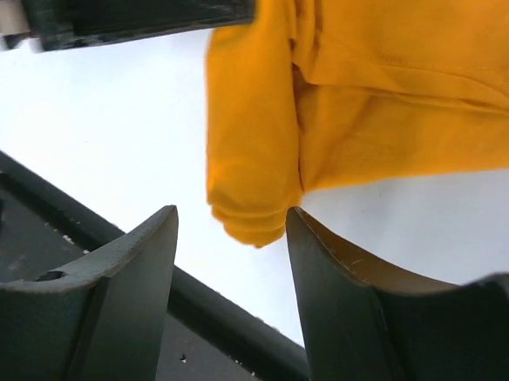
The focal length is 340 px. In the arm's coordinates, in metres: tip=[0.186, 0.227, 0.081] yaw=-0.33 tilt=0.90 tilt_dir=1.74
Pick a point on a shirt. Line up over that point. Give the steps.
Shirt: pixel (252, 198)
Going straight down, the gripper lands at: (262, 201)
Error right in the image: about -0.005 m
Error up in the image: about 0.000 m
Image right, in the arm's axes = (cos(yaw), sin(yaw)) = (cos(-0.33), sin(-0.33)) = (0.946, -0.324)
Image up, in the arm's axes = (-sin(yaw), cos(yaw)) = (0.324, 0.946)
Move = error right * image right + error up * image up = -0.005 * (0.946, -0.324) + 0.000 * (0.324, 0.946) = (-0.005, 0.002) m
New position = tip + move = (0.186, 0.227) + (-0.005, 0.002) = (0.181, 0.229) m
Distance to move = sqrt((-0.005)^2 + 0.002^2) = 0.005 m
Lined up before moving (within 0.02 m)? 0.005 < 0.02, so yes
